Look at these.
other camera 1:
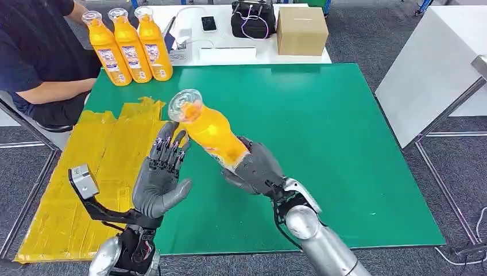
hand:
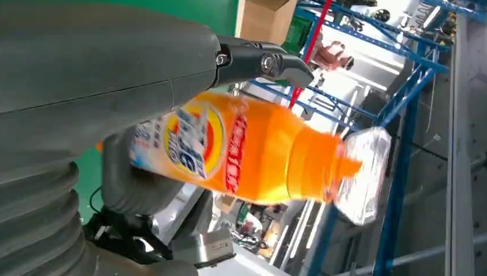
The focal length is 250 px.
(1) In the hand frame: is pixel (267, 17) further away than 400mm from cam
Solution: yes
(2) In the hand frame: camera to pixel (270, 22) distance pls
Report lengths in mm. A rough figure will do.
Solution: 888mm
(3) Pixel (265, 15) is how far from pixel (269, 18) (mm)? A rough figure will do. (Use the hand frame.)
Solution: 20mm
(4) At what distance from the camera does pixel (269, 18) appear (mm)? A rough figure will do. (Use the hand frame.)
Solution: 882mm
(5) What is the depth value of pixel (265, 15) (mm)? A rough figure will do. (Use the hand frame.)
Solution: 879mm
